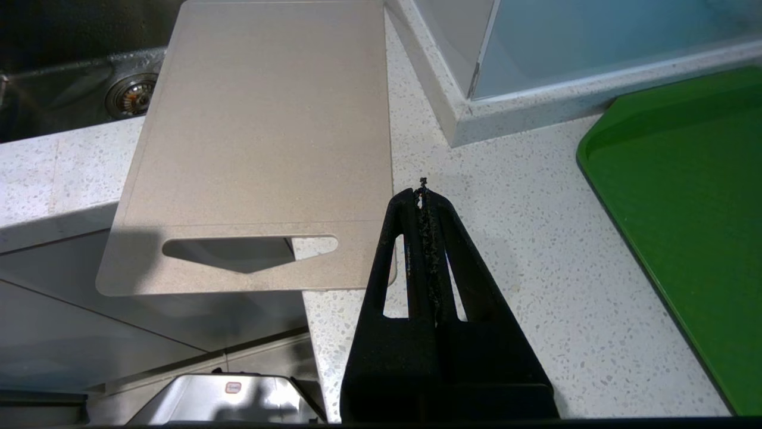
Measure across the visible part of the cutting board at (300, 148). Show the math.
Real size: about 24.7 cm
Edge pixels: (136, 148), (390, 148)
Size in pixels = 390 - 136 = 254 px
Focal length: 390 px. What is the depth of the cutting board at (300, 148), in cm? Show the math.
Distance from the camera = focal length * real size / size in pixels = 390 * 24.7 / 254 = 37.9 cm
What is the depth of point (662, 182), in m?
0.37
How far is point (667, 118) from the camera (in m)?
0.39
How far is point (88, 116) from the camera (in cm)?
67.3
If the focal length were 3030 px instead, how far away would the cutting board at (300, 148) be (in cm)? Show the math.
Distance from the camera = focal length * real size / size in pixels = 3030 * 24.7 / 254 = 294.6 cm
